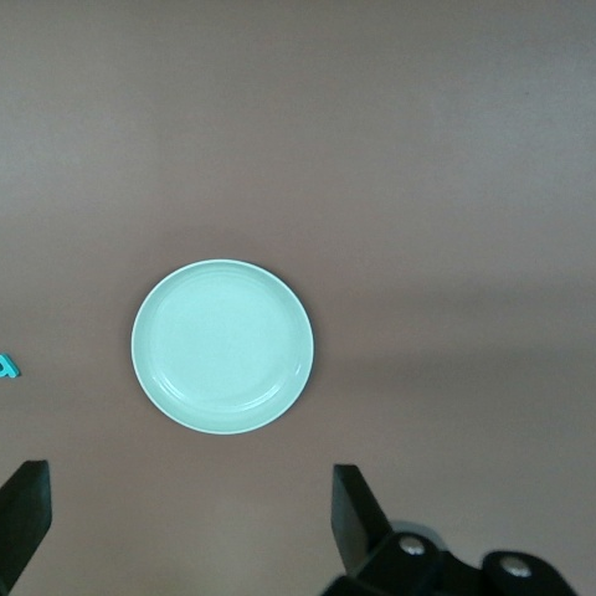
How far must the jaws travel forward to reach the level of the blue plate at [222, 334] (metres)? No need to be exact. 0.38 metres
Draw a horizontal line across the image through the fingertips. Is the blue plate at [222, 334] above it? Yes
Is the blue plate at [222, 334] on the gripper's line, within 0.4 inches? No
